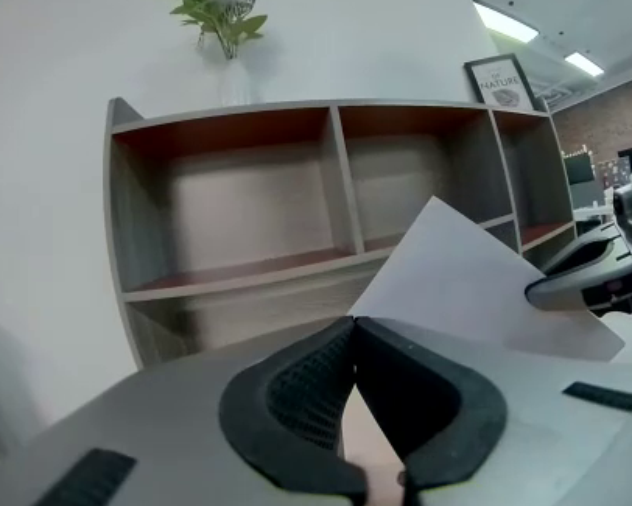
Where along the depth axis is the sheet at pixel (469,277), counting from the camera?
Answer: Depth: 0.191 m.
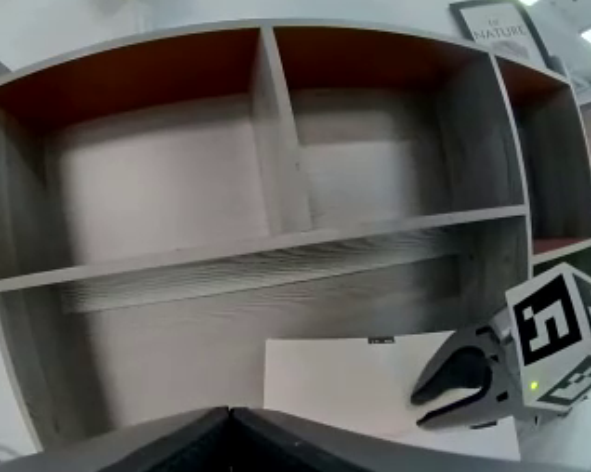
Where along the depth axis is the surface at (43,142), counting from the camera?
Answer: Depth: 0.298 m.
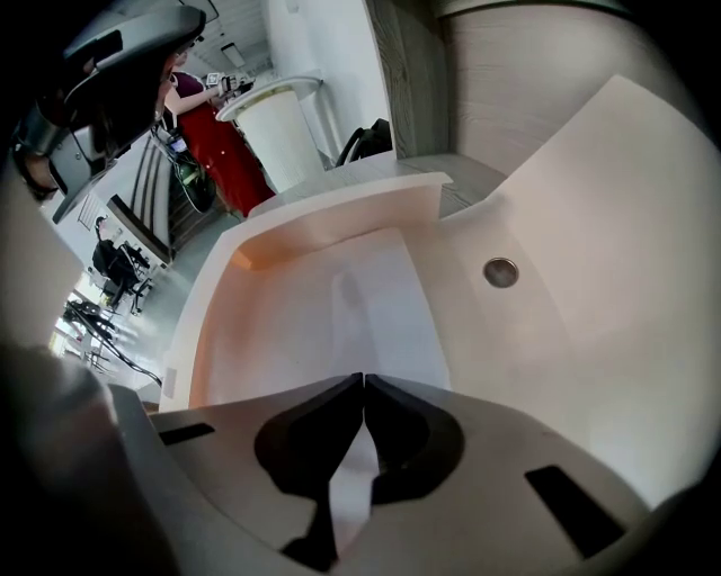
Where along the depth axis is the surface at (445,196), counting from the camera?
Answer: Depth: 0.194 m.
